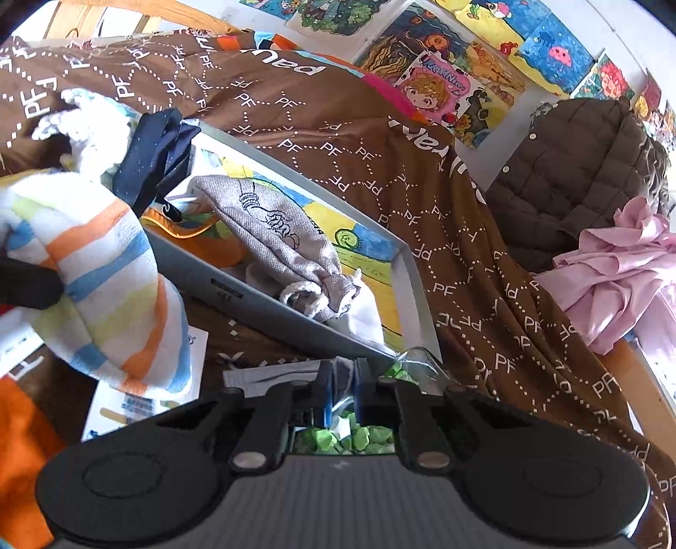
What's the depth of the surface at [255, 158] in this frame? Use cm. 37.3
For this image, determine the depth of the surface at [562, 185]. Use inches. 23.6
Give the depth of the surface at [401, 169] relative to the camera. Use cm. 53.6
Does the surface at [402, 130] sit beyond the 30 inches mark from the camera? No
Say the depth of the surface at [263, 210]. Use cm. 22.5
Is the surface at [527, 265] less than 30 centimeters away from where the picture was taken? No
